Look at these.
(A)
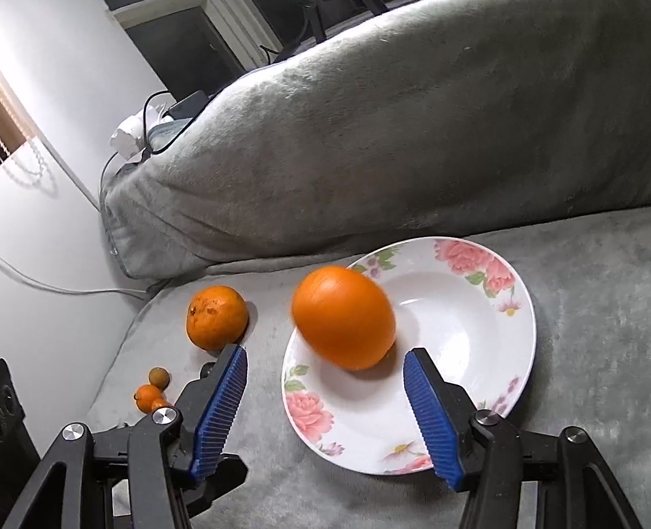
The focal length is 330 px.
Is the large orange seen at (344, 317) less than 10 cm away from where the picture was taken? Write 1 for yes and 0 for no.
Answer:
0
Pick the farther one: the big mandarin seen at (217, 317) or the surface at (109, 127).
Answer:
the surface at (109, 127)
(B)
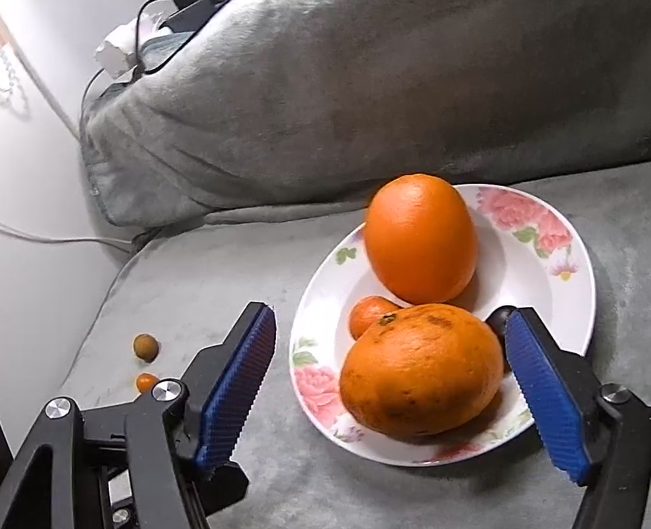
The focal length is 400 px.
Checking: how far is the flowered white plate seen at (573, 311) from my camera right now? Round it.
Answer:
16 cm
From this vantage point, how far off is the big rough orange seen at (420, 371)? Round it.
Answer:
15 cm
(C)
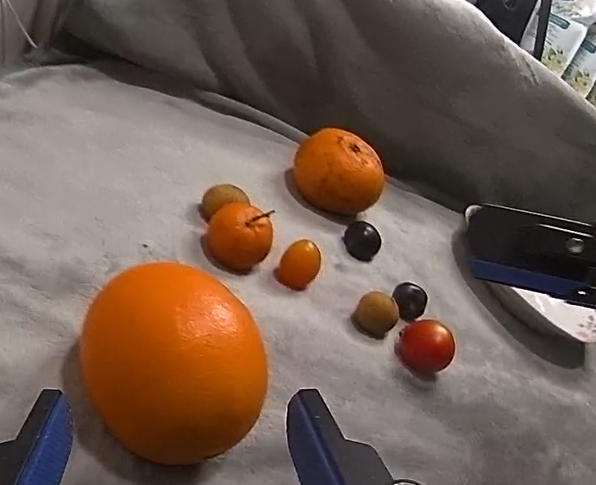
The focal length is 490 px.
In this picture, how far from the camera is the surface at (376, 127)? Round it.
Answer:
47 cm
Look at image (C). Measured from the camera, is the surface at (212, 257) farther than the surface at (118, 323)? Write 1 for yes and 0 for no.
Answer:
1
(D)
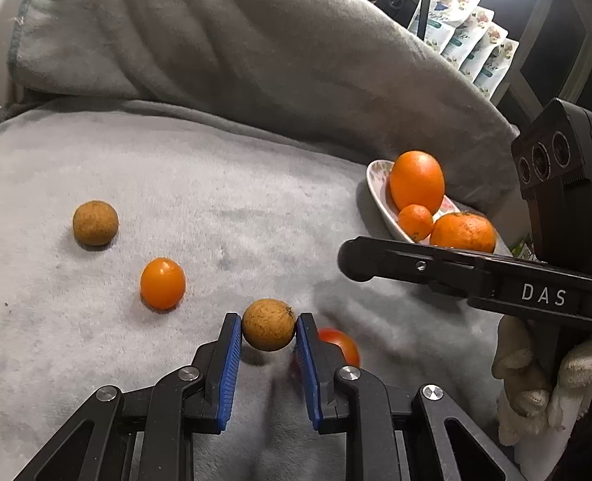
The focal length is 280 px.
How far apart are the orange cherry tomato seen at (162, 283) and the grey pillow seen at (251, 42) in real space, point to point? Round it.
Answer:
24 cm
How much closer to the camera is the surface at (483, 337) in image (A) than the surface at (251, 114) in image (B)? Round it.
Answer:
11 cm
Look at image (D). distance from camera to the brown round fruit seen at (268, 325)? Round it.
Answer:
11 cm
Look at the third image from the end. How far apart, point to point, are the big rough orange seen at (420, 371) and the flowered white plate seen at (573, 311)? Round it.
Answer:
8 cm
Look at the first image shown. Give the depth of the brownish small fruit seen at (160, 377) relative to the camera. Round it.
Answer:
34 cm
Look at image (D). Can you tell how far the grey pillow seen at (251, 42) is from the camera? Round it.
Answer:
21 cm
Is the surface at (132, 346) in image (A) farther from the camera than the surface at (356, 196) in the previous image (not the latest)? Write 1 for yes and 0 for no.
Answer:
1
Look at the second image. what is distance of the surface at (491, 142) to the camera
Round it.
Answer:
25 cm
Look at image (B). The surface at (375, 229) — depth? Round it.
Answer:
22 cm
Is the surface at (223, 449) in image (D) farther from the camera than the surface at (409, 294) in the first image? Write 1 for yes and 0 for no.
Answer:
0
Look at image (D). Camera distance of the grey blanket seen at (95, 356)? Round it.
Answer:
9 cm
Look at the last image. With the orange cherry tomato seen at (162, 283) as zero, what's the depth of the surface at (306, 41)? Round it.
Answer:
10 cm
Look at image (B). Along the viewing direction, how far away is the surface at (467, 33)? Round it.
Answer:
19 cm
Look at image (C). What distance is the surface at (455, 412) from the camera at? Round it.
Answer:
26 cm
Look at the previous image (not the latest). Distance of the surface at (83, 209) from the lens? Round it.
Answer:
25 cm
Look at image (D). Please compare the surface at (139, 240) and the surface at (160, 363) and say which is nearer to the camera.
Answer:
the surface at (160, 363)
